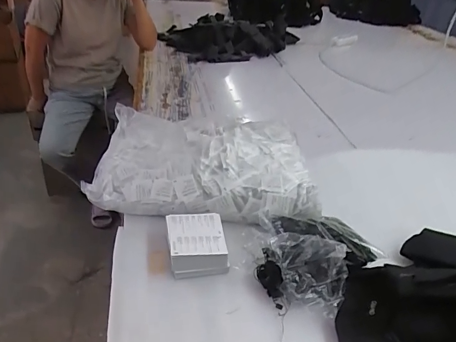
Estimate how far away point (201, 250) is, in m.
0.616
